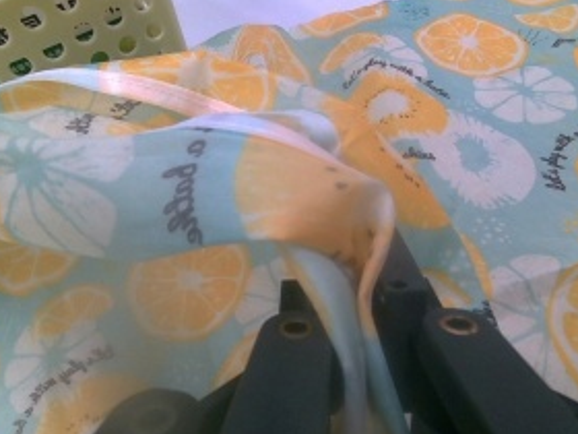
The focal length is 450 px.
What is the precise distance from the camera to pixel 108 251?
128mm

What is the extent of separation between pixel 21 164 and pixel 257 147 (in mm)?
67

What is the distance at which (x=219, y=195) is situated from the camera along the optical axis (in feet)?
0.381

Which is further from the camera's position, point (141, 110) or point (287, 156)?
point (141, 110)

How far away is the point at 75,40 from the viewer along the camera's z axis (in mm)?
196

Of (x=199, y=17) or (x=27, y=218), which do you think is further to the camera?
(x=199, y=17)

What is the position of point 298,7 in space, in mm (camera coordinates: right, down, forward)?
(6, -128, 277)

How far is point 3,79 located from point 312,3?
176mm

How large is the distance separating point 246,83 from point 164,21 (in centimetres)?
9.0

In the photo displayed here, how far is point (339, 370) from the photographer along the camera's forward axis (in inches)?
2.87

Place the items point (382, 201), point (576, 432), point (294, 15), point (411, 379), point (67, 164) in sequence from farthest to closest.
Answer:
point (294, 15)
point (67, 164)
point (382, 201)
point (411, 379)
point (576, 432)

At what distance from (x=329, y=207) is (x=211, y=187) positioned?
0.032 m

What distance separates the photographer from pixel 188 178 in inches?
4.67

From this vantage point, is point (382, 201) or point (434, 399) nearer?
point (434, 399)

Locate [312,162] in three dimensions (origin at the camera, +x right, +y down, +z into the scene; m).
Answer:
(0.006, -0.014, 0.113)

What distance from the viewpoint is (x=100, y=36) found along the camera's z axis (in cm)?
20.1

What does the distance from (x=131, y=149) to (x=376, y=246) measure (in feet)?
0.236

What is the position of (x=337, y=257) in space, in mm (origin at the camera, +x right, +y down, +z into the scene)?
(11, 9, 100)

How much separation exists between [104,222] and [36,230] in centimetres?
2.3

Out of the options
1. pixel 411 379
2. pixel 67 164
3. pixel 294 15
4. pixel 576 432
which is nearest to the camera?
pixel 576 432

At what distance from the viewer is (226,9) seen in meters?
0.286

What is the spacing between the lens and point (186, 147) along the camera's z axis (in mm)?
121

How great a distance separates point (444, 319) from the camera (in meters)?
0.072
